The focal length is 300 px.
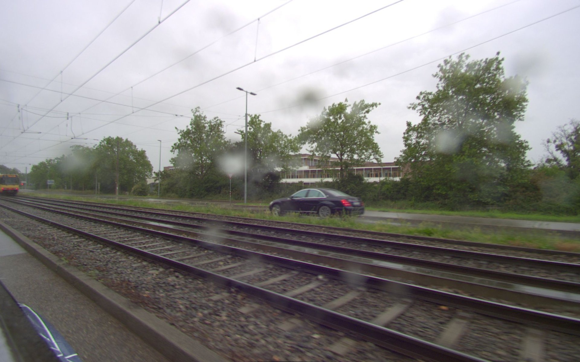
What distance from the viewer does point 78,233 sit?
369 inches

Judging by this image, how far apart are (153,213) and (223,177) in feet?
106

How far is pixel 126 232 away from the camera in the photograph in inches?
408

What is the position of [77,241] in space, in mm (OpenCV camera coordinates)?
(-5981, 1726, 8681)

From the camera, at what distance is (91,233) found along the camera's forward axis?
1014 cm

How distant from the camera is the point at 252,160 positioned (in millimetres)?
40867

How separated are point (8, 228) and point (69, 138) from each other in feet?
60.5

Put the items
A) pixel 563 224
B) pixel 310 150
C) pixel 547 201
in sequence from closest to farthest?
pixel 563 224
pixel 547 201
pixel 310 150

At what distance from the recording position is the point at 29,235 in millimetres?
9280

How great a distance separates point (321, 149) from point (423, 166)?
33.8ft

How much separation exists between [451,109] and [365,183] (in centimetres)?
1178

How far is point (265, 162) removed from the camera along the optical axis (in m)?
39.8

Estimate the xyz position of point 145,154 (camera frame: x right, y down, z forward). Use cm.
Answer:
(-3599, -649, 7766)

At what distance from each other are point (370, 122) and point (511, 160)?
45.8 ft

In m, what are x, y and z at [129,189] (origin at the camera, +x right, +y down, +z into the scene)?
(-39.11, 2.31, 75.36)

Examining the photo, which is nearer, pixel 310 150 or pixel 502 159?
pixel 502 159

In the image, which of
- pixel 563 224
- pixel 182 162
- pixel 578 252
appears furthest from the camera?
pixel 182 162

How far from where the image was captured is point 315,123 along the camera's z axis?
34198mm

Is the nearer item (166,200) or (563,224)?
(563,224)

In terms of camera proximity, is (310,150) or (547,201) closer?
(547,201)

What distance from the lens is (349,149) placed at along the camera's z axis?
1232 inches

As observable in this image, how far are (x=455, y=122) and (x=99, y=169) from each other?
73078 mm

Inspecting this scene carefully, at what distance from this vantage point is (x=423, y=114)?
2951 centimetres
